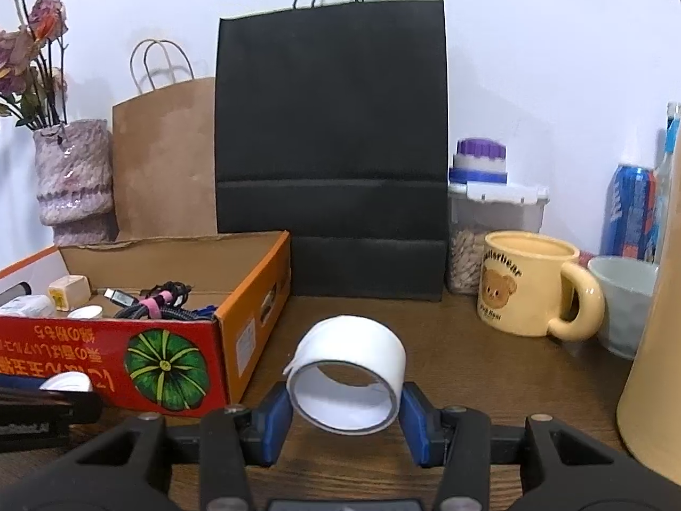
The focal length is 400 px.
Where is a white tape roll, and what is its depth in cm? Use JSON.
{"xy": [356, 345], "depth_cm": 13.1}
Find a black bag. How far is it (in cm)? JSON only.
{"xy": [332, 152], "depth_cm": 39.0}
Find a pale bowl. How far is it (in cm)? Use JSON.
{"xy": [623, 302], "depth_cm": 26.5}
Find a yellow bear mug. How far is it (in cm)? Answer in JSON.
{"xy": [532, 291], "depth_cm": 32.0}
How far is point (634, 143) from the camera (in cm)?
42.3
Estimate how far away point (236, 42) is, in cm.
36.4
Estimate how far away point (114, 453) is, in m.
0.073
